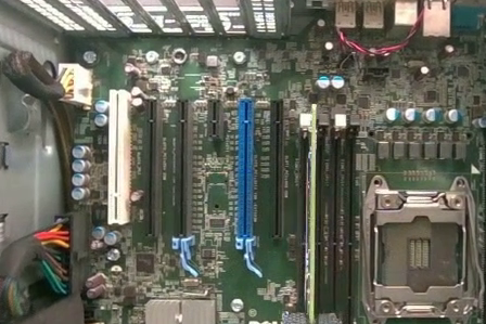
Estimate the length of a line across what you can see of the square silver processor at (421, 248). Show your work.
Actual size ≈ 8.3 cm
Endpoints: (421, 191), (421, 316)
Size in the image = 316 - 191 = 125 px
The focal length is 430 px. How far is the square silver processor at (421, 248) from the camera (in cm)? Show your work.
Depth = focal length · actual size / size in the image = 430 · 8.3 / 125 = 28.6 cm
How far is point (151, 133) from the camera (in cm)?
27.8
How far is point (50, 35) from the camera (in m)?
0.268
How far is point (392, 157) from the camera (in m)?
0.287
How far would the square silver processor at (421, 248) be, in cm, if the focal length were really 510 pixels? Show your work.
Depth = focal length · actual size / size in the image = 510 · 8.3 / 125 = 33.9 cm
